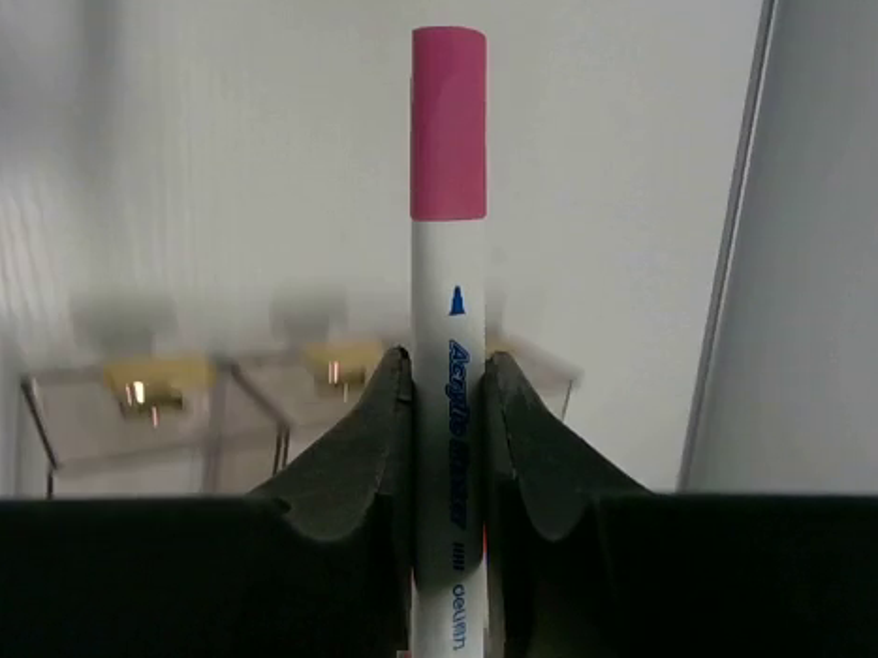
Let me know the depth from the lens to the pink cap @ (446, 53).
112 millimeters.

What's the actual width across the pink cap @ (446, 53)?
11 millimeters.

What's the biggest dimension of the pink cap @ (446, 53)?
29 millimeters.

